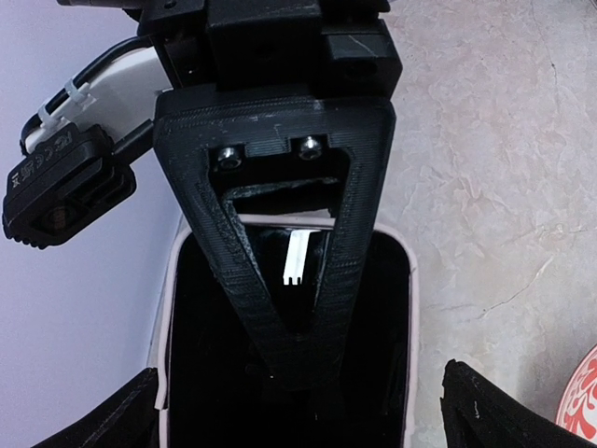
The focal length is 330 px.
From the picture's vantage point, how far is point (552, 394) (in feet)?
0.547

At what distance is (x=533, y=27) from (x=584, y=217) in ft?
0.813

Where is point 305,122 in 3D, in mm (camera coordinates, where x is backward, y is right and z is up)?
(-80, 1, 26)

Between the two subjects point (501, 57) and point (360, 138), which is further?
point (501, 57)

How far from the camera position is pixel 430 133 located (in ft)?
1.057

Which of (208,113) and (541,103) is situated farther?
(541,103)

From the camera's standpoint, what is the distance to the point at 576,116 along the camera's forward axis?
0.220 metres

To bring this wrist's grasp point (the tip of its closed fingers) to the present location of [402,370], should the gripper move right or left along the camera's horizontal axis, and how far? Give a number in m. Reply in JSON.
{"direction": "right", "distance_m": 0.028}

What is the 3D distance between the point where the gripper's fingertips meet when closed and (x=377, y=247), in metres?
0.049

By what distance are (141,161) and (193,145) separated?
57.6 cm

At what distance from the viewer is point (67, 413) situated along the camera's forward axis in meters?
0.396

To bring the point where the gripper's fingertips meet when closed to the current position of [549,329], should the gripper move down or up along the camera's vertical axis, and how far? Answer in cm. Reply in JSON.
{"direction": "down", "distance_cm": 2.8}

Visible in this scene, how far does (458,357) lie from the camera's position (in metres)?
0.227

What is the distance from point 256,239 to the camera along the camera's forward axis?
0.087 m

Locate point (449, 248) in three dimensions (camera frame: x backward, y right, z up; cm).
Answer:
(-26.8, 13.1, -2.1)

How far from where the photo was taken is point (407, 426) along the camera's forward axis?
8.0cm

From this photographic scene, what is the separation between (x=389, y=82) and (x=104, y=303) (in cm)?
57.7

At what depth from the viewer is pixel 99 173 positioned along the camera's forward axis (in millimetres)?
94

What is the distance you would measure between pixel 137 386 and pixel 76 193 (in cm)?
6.7

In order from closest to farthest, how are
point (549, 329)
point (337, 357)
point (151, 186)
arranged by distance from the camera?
point (337, 357)
point (549, 329)
point (151, 186)

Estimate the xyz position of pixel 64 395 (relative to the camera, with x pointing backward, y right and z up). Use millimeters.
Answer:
(-401, -393, -285)

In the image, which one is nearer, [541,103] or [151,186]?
[541,103]

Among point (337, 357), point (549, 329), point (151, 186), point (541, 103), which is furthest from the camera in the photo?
point (151, 186)

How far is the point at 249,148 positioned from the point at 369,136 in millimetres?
30

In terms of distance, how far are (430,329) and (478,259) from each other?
7.2 cm

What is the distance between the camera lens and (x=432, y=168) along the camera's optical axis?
0.306 meters

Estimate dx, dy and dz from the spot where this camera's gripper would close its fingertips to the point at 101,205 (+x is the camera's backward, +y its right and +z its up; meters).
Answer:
(-0.016, -0.077, 0.058)
